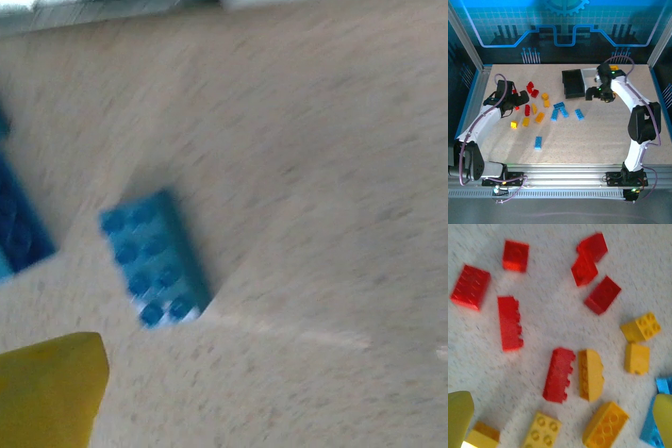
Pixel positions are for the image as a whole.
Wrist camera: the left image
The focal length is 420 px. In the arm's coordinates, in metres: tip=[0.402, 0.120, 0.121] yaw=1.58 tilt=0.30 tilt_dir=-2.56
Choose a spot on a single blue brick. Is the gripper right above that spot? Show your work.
Single blue brick: pixel (153, 257)
Going straight down, the gripper lands at: (328, 224)
Offset right in the picture: about -0.080 m
Offset up in the picture: about -0.013 m
Picture right, in the arm's axes = (cos(yaw), sin(yaw)) = (cos(1.58), sin(1.58)) = (-0.009, 1.000)
Picture up, in the arm's axes = (-sin(yaw), cos(yaw)) = (-1.000, -0.009)
Move = offset right * picture right + offset up * picture up = -0.080 * (-0.009, 1.000) + (-0.013) * (-1.000, -0.009) = (0.014, -0.080) m
Target = tip + move = (0.402, 0.120) + (0.014, -0.080) = (0.416, 0.040) m
Length of the move = sqrt(0.014^2 + (-0.080)^2) = 0.081 m
Lined up (within 0.02 m)? 0.081 >= 0.02, so no
